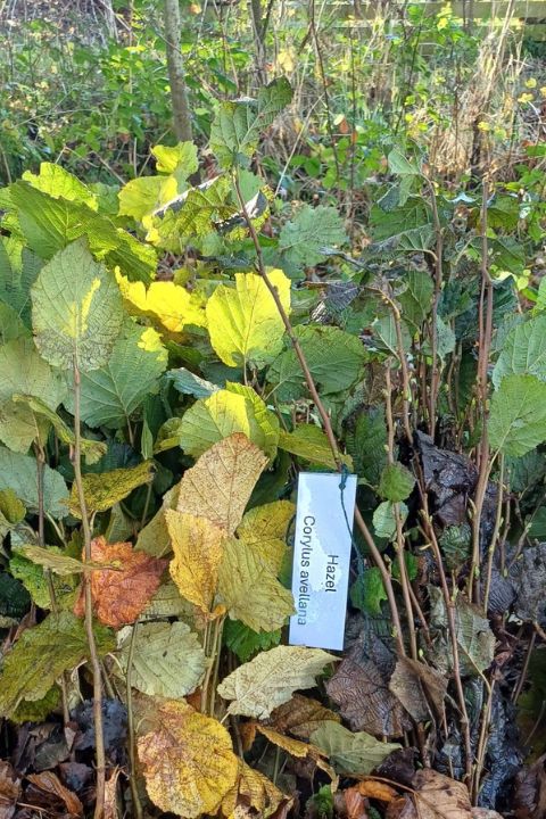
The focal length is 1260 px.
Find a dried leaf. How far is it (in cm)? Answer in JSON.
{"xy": [272, 679], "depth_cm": 92.3}
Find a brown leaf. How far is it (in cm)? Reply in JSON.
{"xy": [222, 481], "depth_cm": 92.0}
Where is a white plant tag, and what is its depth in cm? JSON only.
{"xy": [321, 559], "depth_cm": 97.0}
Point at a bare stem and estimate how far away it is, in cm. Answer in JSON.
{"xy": [323, 419], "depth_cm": 88.2}
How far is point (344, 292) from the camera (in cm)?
90.4
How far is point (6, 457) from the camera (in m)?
0.944
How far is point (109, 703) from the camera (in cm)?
92.1
